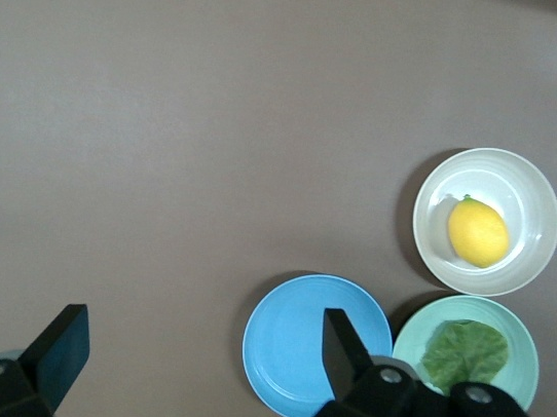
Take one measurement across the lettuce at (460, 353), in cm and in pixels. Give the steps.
Actual size ≈ 9.5 cm
Endpoints: (436, 333), (492, 379)
Apparent size = √((492 − 436)² + (379 − 333)²) = 72 px
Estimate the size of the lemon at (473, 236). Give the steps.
Actual size ≈ 7.0 cm
Endpoints: (457, 253), (497, 213)
Apparent size = √((497 − 457)² + (253 − 213)²) = 57 px
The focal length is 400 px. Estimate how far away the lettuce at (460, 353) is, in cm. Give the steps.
Distance from the camera = focal length × actual size ÷ apparent size = 400 × 9.5 ÷ 72 = 52.8 cm
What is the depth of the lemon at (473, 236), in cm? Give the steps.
Distance from the camera = focal length × actual size ÷ apparent size = 400 × 7.0 ÷ 57 = 49.1 cm
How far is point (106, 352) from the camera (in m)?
0.540
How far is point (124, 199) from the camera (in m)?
0.541
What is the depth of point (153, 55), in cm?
54.2
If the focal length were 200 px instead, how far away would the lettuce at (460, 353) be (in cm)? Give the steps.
Distance from the camera = focal length × actual size ÷ apparent size = 200 × 9.5 ÷ 72 = 26.4 cm
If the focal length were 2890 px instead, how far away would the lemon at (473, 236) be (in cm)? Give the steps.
Distance from the camera = focal length × actual size ÷ apparent size = 2890 × 7.0 ÷ 57 = 354.9 cm
